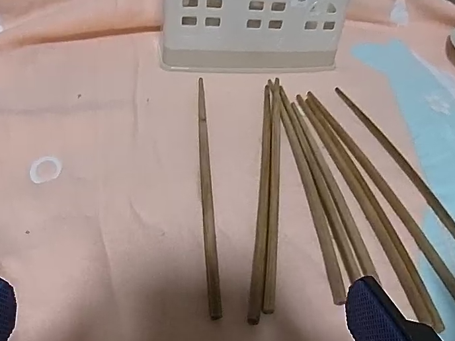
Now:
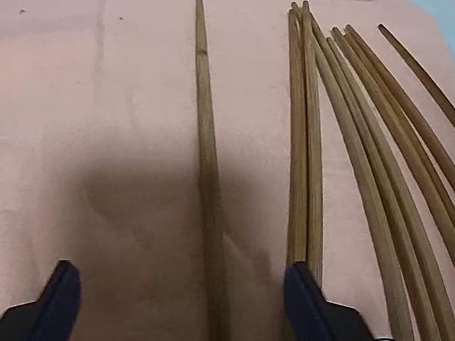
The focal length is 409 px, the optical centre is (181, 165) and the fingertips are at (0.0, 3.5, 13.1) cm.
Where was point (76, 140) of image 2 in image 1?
[124, 176]
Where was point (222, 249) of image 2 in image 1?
[214, 232]
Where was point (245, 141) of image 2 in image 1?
[229, 173]
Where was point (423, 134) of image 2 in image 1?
[361, 161]
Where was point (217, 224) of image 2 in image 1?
[211, 218]
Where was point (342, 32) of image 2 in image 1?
[304, 98]
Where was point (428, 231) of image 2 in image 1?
[359, 223]
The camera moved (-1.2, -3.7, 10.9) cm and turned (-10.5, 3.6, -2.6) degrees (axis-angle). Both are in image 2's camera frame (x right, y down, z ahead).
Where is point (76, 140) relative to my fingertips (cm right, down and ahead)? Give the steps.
Match in image 1: (124, 176)
Lens distortion: small
Corrected for the turn = (124, 176) rotated by (10.5, -3.6, 2.6) degrees = (98, 97)
Shift in y = 97 − 140 = -43 px
Pixels from centre = 97 − 165 = -68 px
Depth = (focal length × move down − pixels from centre × move ahead) / shift = (409 × (-3.7) − (-68) × 10.9) / (-43) = (-1513.3 − (-741.2)) / (-43) = -772.1 / (-43) = 18.0 cm
Right of the camera = (x − centre x) × depth / focal length = (76 − 181) × 18.0 / 409 = -4.6 cm
Down from the camera = (y − centre y) × depth / focal length = (140 − 165) × 18.0 / 409 = -1.1 cm
Offset = (right, down, depth) − fingertips = (-4.6, -1.1, 18.0) − (0.0, 3.5, 13.1) = (-4.6, -4.6, 4.9) cm
If I closed now, would that point be between the fingertips? no
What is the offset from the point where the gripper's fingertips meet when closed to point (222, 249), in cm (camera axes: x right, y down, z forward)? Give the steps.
Match in image 1: (214, 232)
Lens distortion: small
Corrected for the turn = (214, 232) rotated by (10.5, -3.6, 2.6) degrees = (187, 157)
Shift in y = 157 − 249 = -92 px
Pixels from centre = 157 − 165 = -8 px
Depth = (focal length × move down − pixels from centre × move ahead) / shift = (409 × (-3.7) − (-8) × 10.9) / (-92) = (-1513.3 − (-87.2)) / (-92) = -1426.1 / (-92) = 15.5 cm
Right of the camera = (x − centre x) × depth / focal length = (222 − 181) × 15.5 / 409 = 1.6 cm
Down from the camera = (y − centre y) × depth / focal length = (249 − 165) × 15.5 / 409 = 3.2 cm
Offset = (right, down, depth) − fingertips = (1.6, 3.2, 15.5) − (0.0, 3.5, 13.1) = (1.6, -0.3, 2.4) cm
If I closed now, would that point be between the fingertips? no
